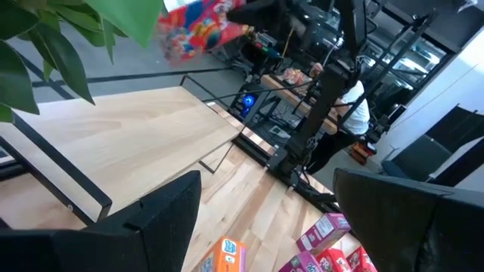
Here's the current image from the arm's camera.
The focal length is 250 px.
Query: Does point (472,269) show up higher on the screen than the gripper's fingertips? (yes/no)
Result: no
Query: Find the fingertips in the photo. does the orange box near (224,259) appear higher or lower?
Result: lower
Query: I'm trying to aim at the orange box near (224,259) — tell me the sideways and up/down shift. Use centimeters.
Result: 4 cm to the left; 20 cm down
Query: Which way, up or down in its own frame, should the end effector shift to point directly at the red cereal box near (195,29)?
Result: up
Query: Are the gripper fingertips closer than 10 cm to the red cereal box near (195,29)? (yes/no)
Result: no
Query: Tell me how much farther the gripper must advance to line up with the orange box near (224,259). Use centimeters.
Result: 15 cm
